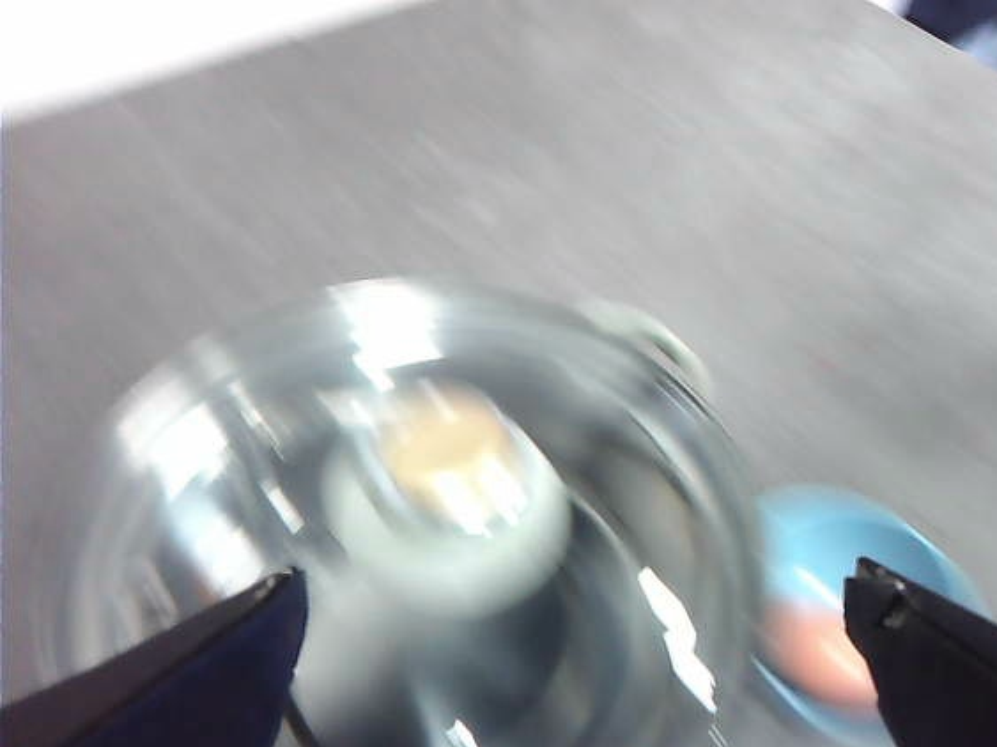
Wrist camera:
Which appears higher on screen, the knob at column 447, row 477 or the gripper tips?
the knob at column 447, row 477
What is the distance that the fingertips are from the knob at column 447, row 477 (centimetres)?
10.8
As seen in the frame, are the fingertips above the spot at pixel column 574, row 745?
yes
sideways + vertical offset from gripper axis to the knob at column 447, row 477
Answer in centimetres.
left by 3.8 / down by 2.4
